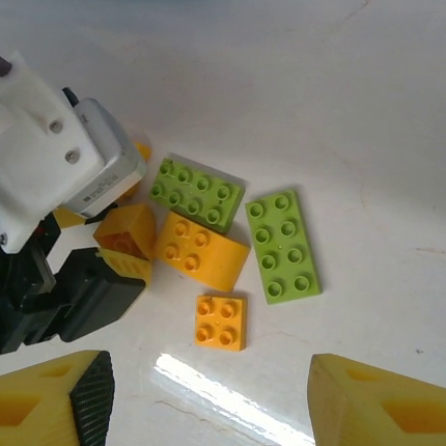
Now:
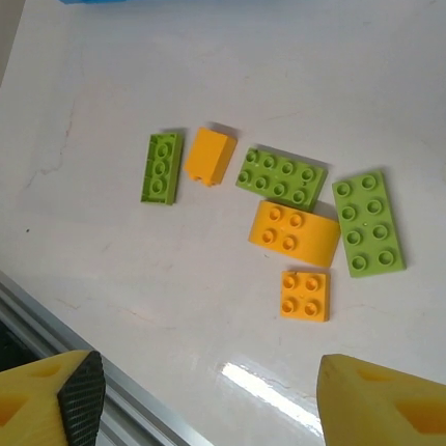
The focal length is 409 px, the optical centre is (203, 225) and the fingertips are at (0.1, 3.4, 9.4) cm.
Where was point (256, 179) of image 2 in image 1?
[170, 194]
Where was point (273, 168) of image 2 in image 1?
[188, 182]
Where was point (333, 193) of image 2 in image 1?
[246, 213]
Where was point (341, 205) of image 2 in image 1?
[255, 227]
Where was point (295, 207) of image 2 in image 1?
[207, 227]
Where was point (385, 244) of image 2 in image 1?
[300, 268]
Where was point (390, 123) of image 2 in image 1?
[307, 140]
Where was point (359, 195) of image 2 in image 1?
[272, 216]
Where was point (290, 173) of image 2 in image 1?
[206, 190]
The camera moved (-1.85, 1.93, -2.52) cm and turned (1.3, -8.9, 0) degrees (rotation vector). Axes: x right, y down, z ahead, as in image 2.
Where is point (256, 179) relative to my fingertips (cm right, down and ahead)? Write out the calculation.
Same point in image 1: (170, 194)
Lens distortion: small
Corrected for the turn = (170, 194) rotated by (-1.3, 8.9, 0) degrees = (234, 203)
Shift in y = 203 - 179 = 24 px
Pixels from centre = 203 - 225 = -22 px
Depth = (focal length * move down - pixels from centre * move ahead) / shift = (409 * 1.93 - (-22) * (-2.52)) / 24 = (789.37 - 55.44) / 24 = 733.93 / 24 = 30.6 cm
Right of the camera = (x - centre x) * depth / focal length = (256 - 203) * 30.6 / 409 = 4.0 cm
Down from the camera = (y - centre y) * depth / focal length = (179 - 225) * 30.6 / 409 = -3.4 cm
From the fingertips = (right, down, depth) - fingertips = (4.0, -3.4, 30.6) - (0.1, 3.4, 9.4) = (3.9, -6.8, 21.2) cm
Would the fingertips close on that exact spot? no
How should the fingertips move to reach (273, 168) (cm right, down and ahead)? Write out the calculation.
Same point in image 1: (188, 182)
Lens distortion: small
Corrected for the turn = (188, 182) rotated by (-1.3, 8.9, 0) degrees = (252, 191)
Shift in y = 191 - 168 = 23 px
Pixels from centre = 191 - 225 = -34 px
Depth = (focal length * move down - pixels from centre * move ahead) / shift = (409 * 1.93 - (-34) * (-2.52)) / 23 = (789.37 - 85.68) / 23 = 703.69 / 23 = 30.6 cm
Right of the camera = (x - centre x) * depth / focal length = (273 - 203) * 30.6 / 409 = 5.2 cm
Down from the camera = (y - centre y) * depth / focal length = (168 - 225) * 30.6 / 409 = -4.3 cm
From the fingertips = (right, down, depth) - fingertips = (5.2, -4.3, 30.6) - (0.1, 3.4, 9.4) = (5.1, -7.7, 21.2) cm
Would the fingertips close on that exact spot? no
